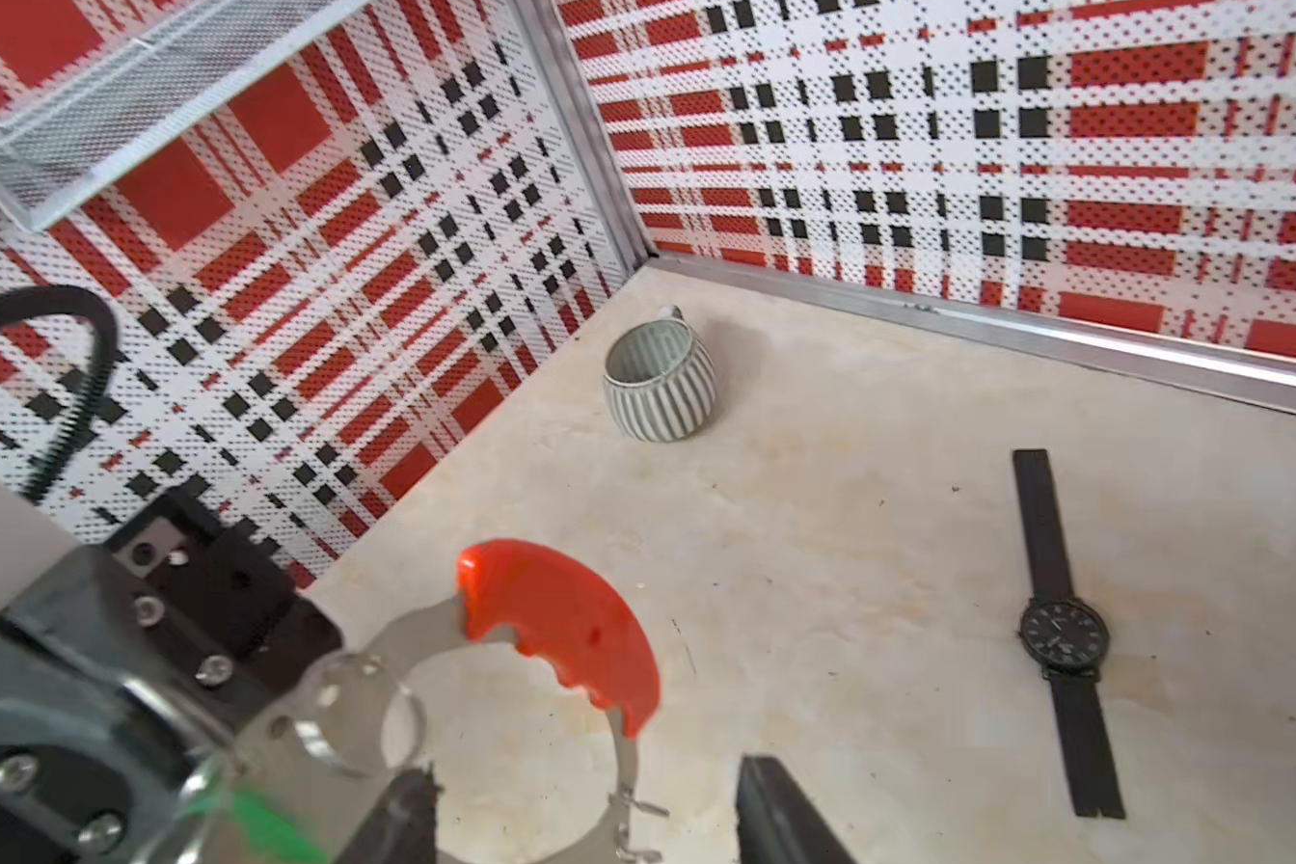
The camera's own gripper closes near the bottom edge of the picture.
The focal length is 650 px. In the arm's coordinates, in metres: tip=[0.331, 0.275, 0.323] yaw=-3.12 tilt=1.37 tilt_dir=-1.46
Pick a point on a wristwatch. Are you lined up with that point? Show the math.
Wristwatch: pixel (1064, 633)
Spot straight below the gripper: below the picture
Offset right in the picture ≈ 0.168 m
Offset up in the picture ≈ 0.179 m
Picture right, in the arm's axes = (cos(yaw), sin(yaw)) = (cos(-3.12), sin(-3.12)) = (-1.000, -0.022)
Picture up, in the arm's axes = (-sin(yaw), cos(yaw)) = (0.022, -1.000)
Move = offset right × picture right + offset up × picture up = 0.168 × (-1.000, -0.022) + 0.179 × (0.022, -1.000) = (-0.164, -0.183) m
New position = tip + move = (0.331, 0.275) + (-0.164, -0.183) = (0.167, 0.092) m
Length of the move = √((-0.164)² + (-0.183)²) = 0.246 m
Lined up (within 0.02 m)? 0.246 ≥ 0.02, so no
